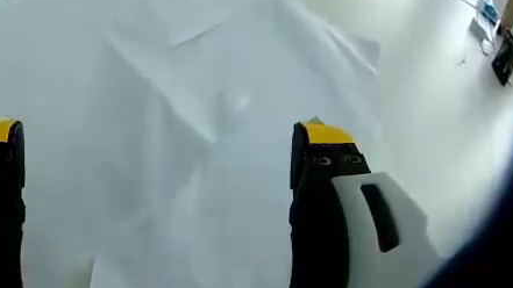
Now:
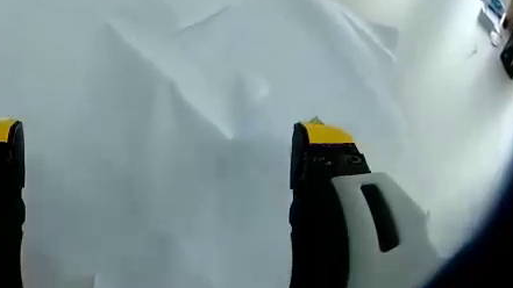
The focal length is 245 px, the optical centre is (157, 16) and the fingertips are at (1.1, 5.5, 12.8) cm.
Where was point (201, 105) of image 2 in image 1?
[191, 116]
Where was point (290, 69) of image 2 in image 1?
[272, 84]
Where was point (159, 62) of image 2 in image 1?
[152, 75]
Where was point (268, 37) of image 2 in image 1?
[253, 54]
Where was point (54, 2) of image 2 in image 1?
[56, 17]
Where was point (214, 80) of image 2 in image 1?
[203, 94]
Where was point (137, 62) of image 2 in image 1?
[131, 74]
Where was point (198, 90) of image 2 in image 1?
[188, 102]
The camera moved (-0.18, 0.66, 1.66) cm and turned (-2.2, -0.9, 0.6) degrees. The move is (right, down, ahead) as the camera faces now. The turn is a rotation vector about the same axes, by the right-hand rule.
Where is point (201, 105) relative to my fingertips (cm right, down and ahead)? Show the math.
Same point in image 1: (191, 116)
Lens distortion: small
With the camera's turn undone = (191, 116) rotated by (2.2, 0.9, -0.6) degrees = (195, 105)
Disparity in x = 195 - 201 = -6 px, too small to triangulate
Depth ≈ 14.0 cm
Right of the camera ≈ 2.6 cm
Down from the camera ≈ 5.4 cm
From the fingertips = (right, down, depth) - fingertips = (2.6, 5.4, 14.0) - (1.1, 5.5, 12.8) = (1.5, -0.1, 1.2) cm
Would closing now pinch that exact spot? maybe
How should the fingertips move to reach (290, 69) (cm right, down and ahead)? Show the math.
Same point in image 1: (272, 84)
Lens distortion: too large to triangulate
Depth ≈ 15.7 cm
Right of the camera ≈ 9.7 cm
Down from the camera ≈ 3.9 cm
From the fingertips = (right, down, depth) - fingertips = (9.7, 3.9, 15.7) - (1.1, 5.5, 12.8) = (8.6, -1.6, 2.9) cm
Would closing now pinch that exact spot? no
